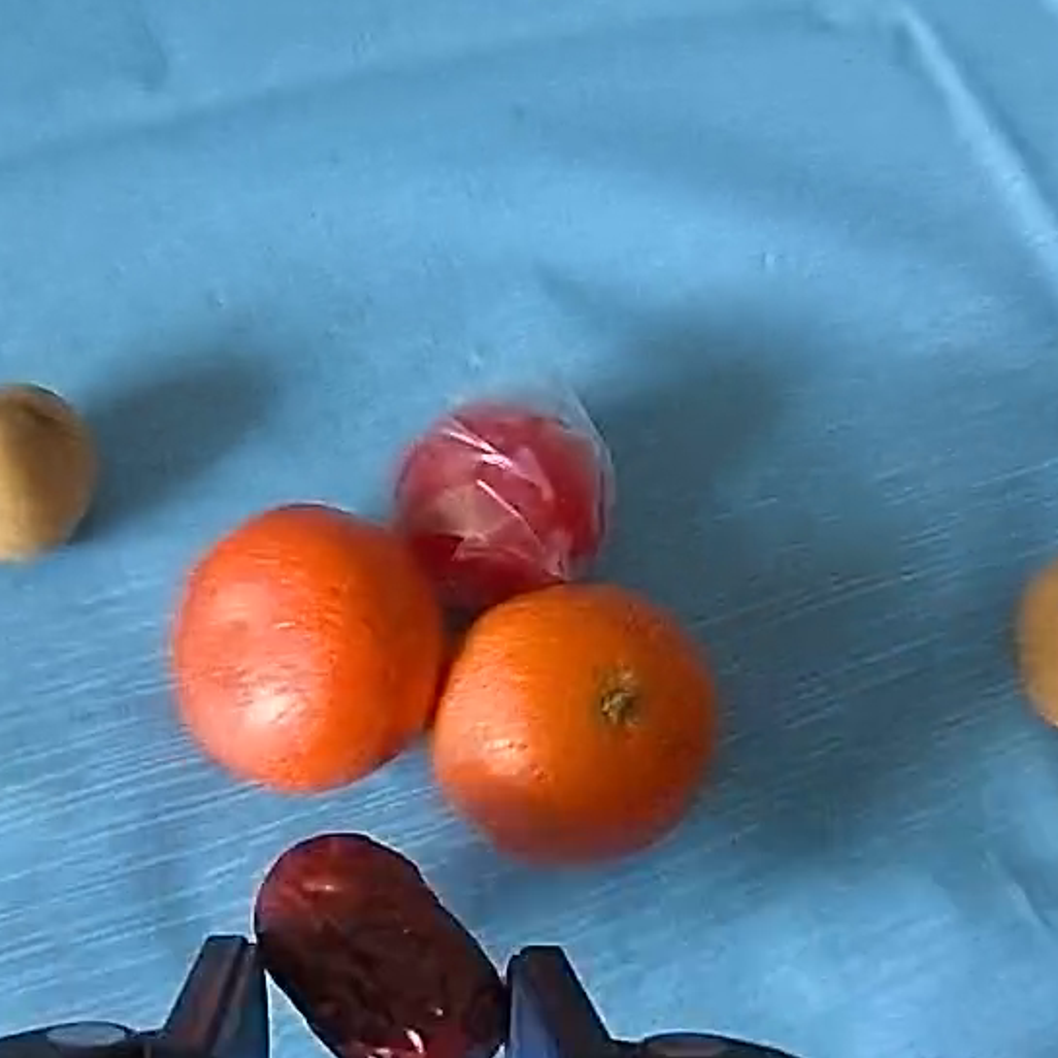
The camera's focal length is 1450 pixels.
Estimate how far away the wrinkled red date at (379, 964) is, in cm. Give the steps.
Real size ≈ 1.8 cm
Endpoints: (307, 1024), (445, 910)
Size in pixels = √((445 − 307)² + (1024 − 910)²) = 179 px
Distance from the camera = focal length × real size / size in pixels = 1450 × 1.8 / 179 = 14.6 cm
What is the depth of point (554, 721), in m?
0.177
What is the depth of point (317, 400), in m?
0.228
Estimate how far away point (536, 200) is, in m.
0.250
